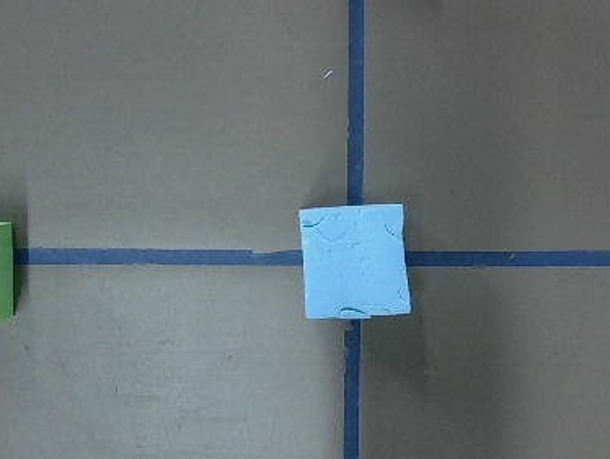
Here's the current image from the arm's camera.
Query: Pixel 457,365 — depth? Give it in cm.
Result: About 48.3 centimetres.
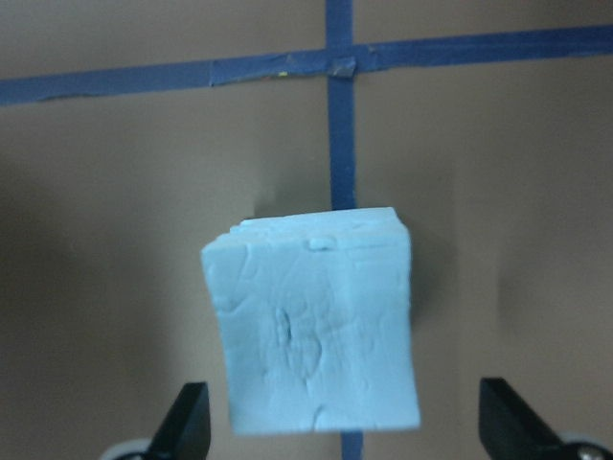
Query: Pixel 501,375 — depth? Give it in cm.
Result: About 18.6 centimetres.
